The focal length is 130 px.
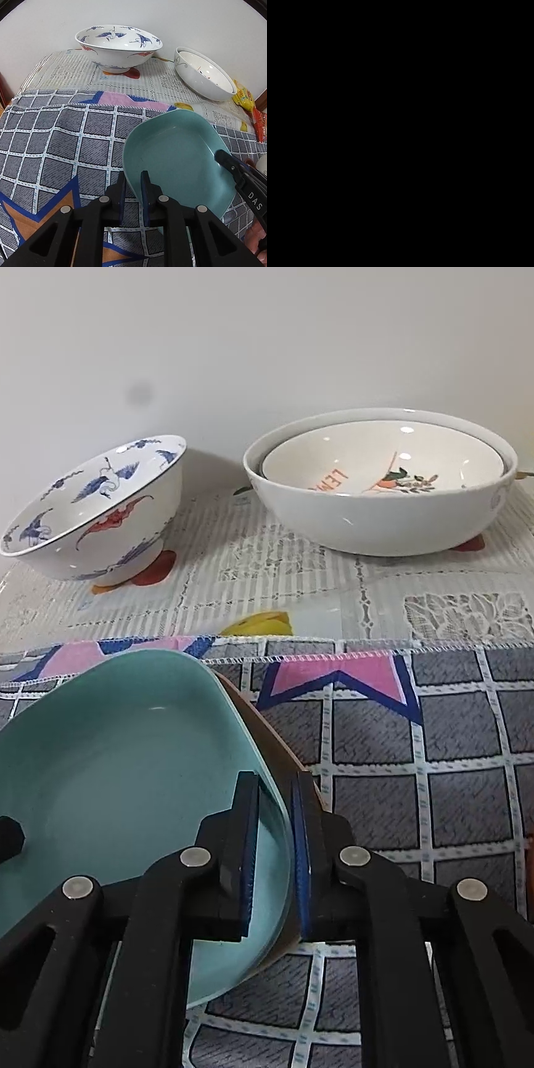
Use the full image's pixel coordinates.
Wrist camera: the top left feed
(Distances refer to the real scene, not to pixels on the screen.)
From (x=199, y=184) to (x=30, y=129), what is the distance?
10.14 inches

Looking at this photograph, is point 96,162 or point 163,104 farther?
point 163,104

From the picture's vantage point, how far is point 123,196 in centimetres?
8.0

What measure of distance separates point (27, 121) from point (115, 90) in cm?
16.8

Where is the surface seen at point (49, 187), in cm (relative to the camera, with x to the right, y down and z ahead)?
(-9.5, 5.9, 11.0)

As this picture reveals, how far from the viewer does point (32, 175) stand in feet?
0.360

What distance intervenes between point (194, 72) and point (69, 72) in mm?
267

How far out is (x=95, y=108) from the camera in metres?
0.181

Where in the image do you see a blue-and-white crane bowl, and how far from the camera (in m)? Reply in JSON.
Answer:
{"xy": [118, 49], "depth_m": 0.162}

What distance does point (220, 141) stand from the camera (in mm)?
150

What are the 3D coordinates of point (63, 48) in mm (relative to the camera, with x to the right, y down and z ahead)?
(-211, -264, 276)

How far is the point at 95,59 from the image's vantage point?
0.196m

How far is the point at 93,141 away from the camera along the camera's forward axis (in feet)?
0.530

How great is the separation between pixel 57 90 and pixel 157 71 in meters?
0.236

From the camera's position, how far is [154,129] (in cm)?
15.9

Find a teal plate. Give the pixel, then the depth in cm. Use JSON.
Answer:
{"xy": [178, 156], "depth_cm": 15.5}

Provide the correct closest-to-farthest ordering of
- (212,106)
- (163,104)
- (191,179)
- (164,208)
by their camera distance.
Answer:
(164,208)
(191,179)
(163,104)
(212,106)

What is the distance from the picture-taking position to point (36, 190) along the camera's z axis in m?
0.100

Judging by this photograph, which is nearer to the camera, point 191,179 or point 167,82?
point 191,179
